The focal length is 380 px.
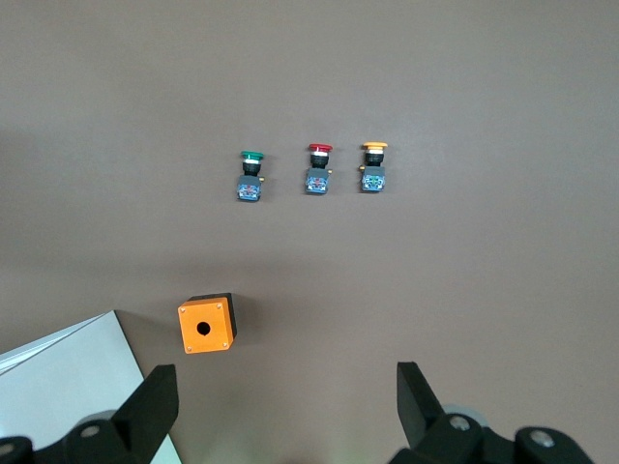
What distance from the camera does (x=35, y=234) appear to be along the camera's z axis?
0.64 m

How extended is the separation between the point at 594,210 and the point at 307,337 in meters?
0.53

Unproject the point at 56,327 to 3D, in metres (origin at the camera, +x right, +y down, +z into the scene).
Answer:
(-0.453, 0.167, 0.658)

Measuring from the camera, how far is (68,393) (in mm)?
478

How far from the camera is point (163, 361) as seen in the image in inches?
26.10

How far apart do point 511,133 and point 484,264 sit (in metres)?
0.22

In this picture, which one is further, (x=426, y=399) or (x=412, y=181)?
(x=412, y=181)

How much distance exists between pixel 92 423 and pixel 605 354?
809 millimetres

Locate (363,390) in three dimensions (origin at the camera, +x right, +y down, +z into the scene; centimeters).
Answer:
(9.2, 27.9, 66.4)

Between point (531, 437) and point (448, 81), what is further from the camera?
point (448, 81)

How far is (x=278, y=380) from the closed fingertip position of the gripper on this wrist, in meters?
0.54

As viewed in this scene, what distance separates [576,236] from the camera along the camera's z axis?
62.8 cm

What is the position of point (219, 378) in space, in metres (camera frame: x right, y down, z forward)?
(-0.165, 0.259, 0.666)

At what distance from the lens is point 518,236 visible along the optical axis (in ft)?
2.06

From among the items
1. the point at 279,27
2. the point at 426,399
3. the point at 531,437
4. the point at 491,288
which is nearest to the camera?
the point at 531,437

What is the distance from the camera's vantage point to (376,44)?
59.9 cm

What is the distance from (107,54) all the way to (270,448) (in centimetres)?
73.7

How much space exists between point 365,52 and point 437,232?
31.8 centimetres

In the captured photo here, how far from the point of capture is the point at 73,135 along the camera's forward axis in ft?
2.04

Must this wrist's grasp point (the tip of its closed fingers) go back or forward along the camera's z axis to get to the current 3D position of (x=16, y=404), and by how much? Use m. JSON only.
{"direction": "forward", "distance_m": 0.238}

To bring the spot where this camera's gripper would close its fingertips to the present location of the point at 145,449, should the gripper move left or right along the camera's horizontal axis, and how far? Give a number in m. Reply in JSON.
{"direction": "left", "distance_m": 0.044}

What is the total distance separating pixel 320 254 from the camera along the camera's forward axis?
0.64 meters

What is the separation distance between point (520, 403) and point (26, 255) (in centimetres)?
91.0

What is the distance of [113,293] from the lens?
2.136 feet

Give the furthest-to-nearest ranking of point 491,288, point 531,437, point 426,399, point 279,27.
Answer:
point 491,288 → point 279,27 → point 426,399 → point 531,437

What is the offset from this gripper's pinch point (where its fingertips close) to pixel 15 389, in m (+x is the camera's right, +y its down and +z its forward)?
(-0.314, 0.111, 0.244)
